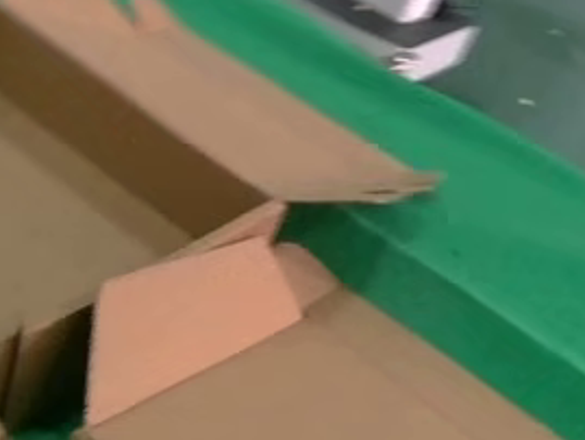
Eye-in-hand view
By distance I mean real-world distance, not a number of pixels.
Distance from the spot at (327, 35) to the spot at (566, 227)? Measured point to point, the spot at (566, 227) and the spot at (327, 35) are 11.5 inches apart.
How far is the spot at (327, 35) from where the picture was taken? The spot at (327, 35) sits 31.5 inches from the camera.
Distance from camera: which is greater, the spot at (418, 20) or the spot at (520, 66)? For the spot at (418, 20) versus the spot at (520, 66), the deeper object is the spot at (520, 66).
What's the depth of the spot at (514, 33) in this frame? The photo places the spot at (514, 33) at a depth of 149.0 inches.
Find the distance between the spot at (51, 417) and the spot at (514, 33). From the spot at (51, 417) to the spot at (514, 33) it is 146.4 inches.
